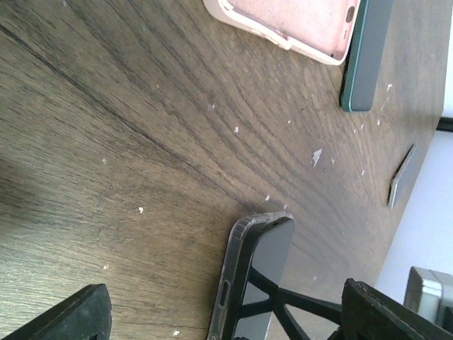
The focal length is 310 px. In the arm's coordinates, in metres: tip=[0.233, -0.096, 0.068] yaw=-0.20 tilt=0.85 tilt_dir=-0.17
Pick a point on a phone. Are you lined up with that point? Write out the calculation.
Phone: at (373, 15)
Where the gripper would land if lowered vertically: (117, 231)
Offset right in the picture ≈ 0.254 m
Offset up in the picture ≈ 0.101 m
Picture right, in the arm's axes = (cos(yaw), sin(yaw)) = (cos(-0.20), sin(-0.20)) = (0.980, -0.199)
Picture up, in the arm's axes = (-sin(yaw), cos(yaw)) = (0.199, 0.980)
Move = offset right × picture right + offset up × picture up = 0.254 × (0.980, -0.199) + 0.101 × (0.199, 0.980) = (0.269, 0.048) m
Target = tip + move = (0.233, -0.096) + (0.269, 0.048) = (0.502, -0.048) m
Length of the move = √(0.269² + 0.048²) = 0.273 m
Lined up (within 0.02 m)? 0.273 ≥ 0.02, so no
